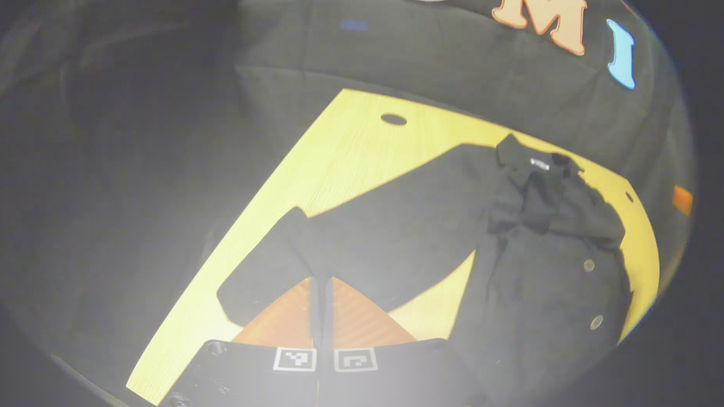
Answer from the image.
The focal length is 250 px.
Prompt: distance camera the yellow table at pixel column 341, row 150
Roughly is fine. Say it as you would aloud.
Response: Thirty-four centimetres.

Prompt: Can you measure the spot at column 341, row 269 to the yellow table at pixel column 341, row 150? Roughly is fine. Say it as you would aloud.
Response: Twenty-one centimetres.

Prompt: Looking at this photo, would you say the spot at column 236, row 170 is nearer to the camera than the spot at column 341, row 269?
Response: No.

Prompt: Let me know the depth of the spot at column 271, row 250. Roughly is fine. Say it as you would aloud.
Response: Twenty centimetres.

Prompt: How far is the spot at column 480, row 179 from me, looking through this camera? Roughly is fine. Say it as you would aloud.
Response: Thirty-two centimetres.

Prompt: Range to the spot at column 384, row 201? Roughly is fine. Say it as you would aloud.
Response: Twenty-seven centimetres.

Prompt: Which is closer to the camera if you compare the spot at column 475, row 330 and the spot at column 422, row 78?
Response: The spot at column 475, row 330.

